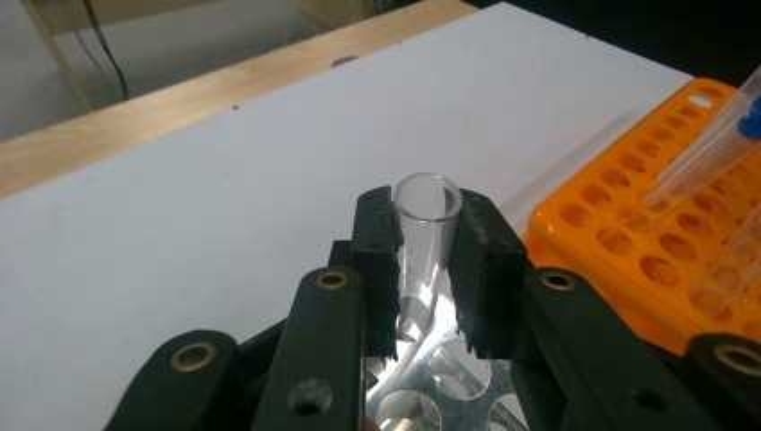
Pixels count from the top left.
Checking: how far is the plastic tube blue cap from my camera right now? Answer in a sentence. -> The plastic tube blue cap sits about 15.2 centimetres away.
